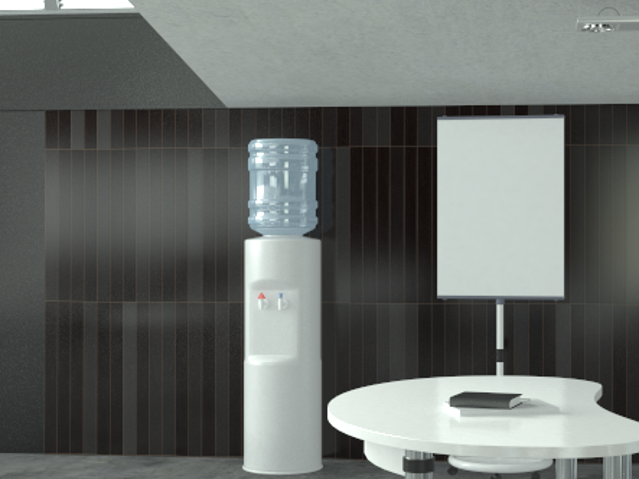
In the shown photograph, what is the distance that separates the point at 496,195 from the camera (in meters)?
6.64

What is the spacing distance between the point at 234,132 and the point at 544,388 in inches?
135

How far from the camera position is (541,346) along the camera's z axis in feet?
23.0

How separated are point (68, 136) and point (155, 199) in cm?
63

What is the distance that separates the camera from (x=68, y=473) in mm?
6870

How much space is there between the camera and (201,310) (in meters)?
7.32

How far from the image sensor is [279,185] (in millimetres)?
6780

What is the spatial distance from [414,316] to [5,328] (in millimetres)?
2379

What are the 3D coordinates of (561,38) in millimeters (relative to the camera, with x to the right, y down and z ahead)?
(1116, -927, 5830)

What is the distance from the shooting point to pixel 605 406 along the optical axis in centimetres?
695

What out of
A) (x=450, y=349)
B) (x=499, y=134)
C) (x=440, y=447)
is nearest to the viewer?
(x=440, y=447)

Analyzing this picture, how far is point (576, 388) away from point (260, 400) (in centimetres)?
279

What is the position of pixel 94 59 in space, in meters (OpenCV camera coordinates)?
(-1.28, -1.03, 7.42)

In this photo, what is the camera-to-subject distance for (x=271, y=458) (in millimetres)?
6777

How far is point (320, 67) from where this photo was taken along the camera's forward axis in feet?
21.1

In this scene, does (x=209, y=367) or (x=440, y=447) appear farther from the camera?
(x=209, y=367)

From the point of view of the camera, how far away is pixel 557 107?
6.99 m

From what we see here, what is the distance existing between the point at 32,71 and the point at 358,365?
2.53 m

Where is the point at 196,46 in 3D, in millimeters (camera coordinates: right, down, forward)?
(-583, -920, 6162)

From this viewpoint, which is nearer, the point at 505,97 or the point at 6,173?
the point at 505,97

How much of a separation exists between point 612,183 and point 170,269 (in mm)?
2525

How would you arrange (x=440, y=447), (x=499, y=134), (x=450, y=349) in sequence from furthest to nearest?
(x=450, y=349)
(x=499, y=134)
(x=440, y=447)
